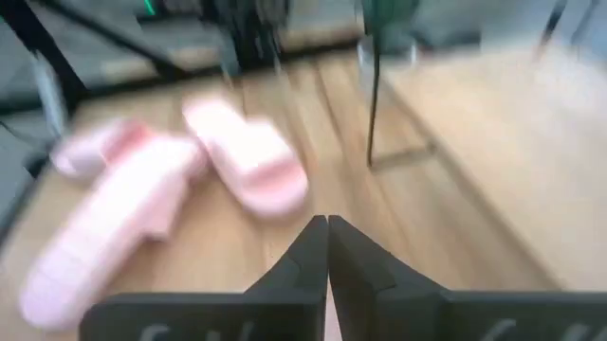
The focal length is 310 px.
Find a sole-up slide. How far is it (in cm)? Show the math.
Pixel: (256, 161)
Edge pixels: (217, 172), (277, 130)
Size in the image = √((277 − 217)² + (172 − 130)²) = 73 px
Physical size ≈ 9.4 cm
Depth = focal length × physical size ÷ size in the image = 310 × 9.4 ÷ 73 = 39.9 cm
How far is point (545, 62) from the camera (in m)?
0.30
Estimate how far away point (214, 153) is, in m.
0.39
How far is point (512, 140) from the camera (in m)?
0.23
